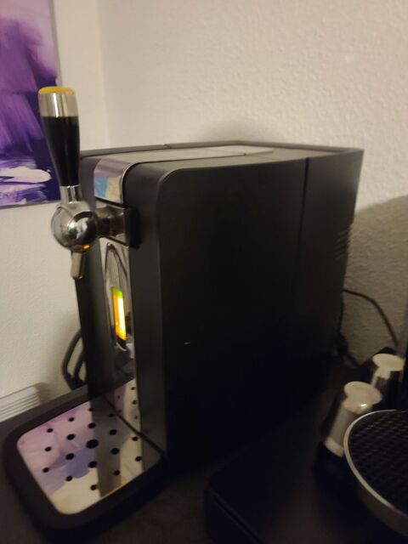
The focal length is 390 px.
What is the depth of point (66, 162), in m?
0.38
